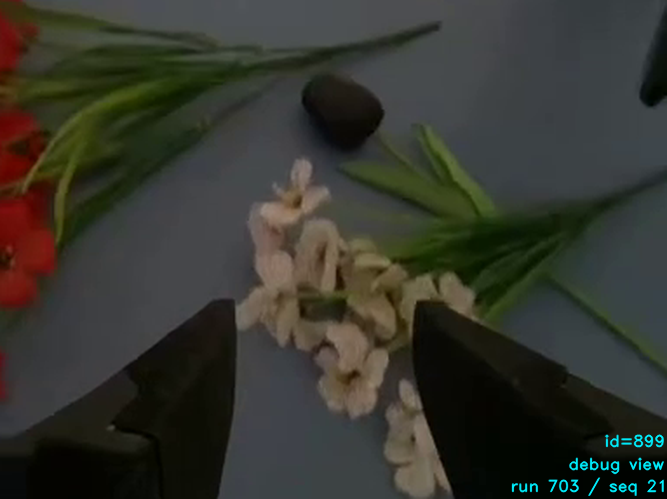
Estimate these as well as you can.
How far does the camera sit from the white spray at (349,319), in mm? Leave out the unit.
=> 249
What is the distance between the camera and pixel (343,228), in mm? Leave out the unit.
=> 293
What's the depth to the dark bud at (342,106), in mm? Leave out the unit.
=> 307
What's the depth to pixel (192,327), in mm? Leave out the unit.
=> 91
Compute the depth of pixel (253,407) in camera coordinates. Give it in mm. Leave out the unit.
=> 234
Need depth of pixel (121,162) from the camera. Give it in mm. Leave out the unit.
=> 272
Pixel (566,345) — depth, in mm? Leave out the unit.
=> 293
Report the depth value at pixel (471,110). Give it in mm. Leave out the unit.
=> 367
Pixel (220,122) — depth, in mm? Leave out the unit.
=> 308
